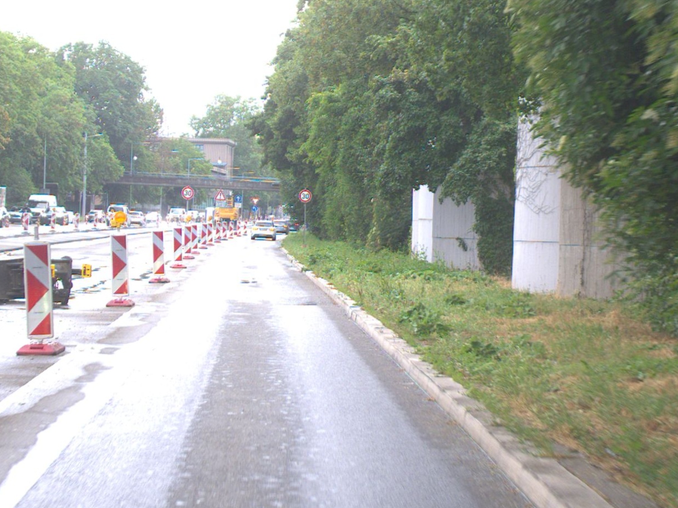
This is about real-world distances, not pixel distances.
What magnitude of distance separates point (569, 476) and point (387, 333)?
46.6 ft

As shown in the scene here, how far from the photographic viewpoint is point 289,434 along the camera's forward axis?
44.2 ft

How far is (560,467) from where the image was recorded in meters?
10.8

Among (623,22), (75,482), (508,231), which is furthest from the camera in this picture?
(508,231)

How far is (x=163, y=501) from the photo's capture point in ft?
33.5

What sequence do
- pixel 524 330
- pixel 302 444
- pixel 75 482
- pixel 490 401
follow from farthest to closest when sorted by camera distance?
pixel 524 330
pixel 490 401
pixel 302 444
pixel 75 482

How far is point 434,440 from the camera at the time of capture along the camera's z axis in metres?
13.3

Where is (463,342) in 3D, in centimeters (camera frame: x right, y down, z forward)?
(141, 99, 2154)

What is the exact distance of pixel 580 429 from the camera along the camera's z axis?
12230mm

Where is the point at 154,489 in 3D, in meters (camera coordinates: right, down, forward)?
(-1.05, 1.33, 10.77)

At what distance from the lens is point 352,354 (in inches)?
846

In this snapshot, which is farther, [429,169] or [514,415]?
[429,169]

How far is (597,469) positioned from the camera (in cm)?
1091

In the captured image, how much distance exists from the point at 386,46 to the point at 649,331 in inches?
1222

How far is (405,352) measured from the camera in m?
21.3

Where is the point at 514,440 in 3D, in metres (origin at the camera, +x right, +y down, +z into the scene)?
(1.11, 1.17, 12.03)

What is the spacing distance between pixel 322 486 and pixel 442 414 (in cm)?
432

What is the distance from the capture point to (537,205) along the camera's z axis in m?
39.3

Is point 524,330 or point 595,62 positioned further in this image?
point 524,330

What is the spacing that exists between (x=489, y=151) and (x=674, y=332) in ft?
71.4

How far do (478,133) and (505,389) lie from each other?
1242 inches

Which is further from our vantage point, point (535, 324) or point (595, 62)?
point (535, 324)

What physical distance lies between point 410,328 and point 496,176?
69.0 ft
